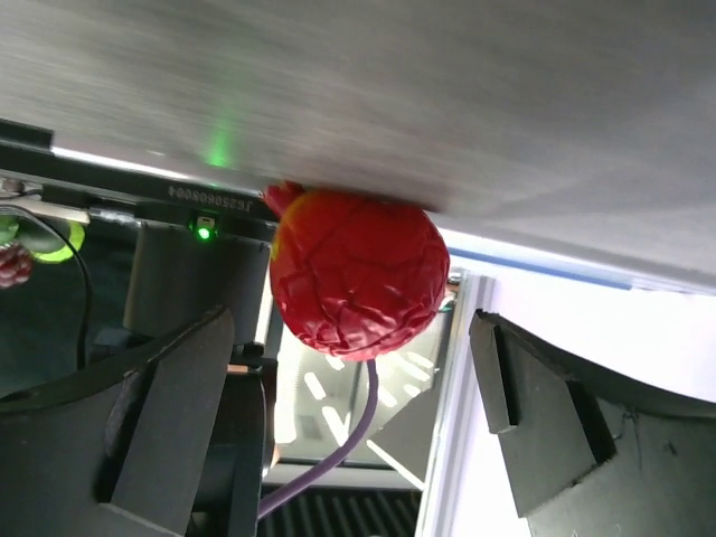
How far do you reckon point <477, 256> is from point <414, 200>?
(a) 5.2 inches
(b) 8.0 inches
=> a
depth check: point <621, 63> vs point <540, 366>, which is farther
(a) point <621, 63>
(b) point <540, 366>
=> b
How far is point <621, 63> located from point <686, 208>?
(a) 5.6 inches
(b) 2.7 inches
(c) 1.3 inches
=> b
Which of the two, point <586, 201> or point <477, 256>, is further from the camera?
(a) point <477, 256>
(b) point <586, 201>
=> a
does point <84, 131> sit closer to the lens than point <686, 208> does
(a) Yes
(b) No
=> b
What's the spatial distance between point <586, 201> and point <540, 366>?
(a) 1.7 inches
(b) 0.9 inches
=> a
